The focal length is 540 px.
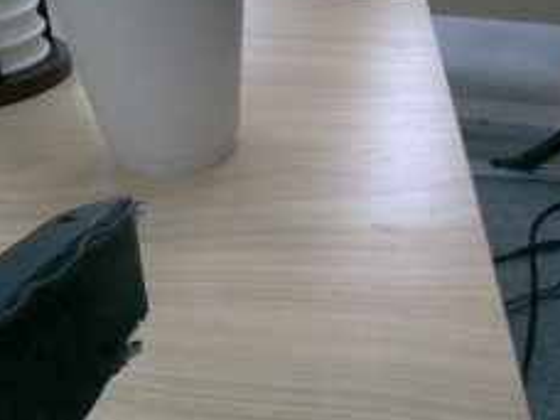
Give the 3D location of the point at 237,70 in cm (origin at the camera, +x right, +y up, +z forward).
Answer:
(-1.8, 6.2, 23.9)

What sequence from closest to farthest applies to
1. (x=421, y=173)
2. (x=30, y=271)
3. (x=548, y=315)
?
(x=30, y=271) < (x=421, y=173) < (x=548, y=315)

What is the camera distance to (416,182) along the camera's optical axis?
23.9 cm

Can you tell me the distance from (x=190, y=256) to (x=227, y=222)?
0.024 metres

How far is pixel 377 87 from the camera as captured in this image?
12.83 inches

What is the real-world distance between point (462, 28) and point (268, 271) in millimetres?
2600

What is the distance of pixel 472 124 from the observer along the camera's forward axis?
166.4 centimetres

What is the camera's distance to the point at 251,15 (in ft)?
1.472

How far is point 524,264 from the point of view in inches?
44.12

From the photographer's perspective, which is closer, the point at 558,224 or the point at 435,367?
the point at 435,367

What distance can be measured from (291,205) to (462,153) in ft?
0.316

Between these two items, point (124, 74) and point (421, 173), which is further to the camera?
point (421, 173)

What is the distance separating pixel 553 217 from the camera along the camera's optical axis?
124.7 centimetres

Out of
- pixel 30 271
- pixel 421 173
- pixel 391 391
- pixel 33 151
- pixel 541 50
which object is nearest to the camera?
pixel 30 271

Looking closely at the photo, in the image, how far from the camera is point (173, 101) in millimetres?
226

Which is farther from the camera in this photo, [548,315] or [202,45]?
[548,315]

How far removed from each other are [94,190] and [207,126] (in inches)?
2.18

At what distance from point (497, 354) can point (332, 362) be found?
0.169ft

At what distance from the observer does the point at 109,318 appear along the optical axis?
8.1cm

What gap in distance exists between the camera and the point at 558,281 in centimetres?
107.4

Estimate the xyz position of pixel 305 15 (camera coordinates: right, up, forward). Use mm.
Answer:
(22, 165, 448)

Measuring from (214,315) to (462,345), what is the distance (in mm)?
81

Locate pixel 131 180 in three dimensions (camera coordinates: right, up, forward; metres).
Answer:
(-0.065, 0.013, 0.249)
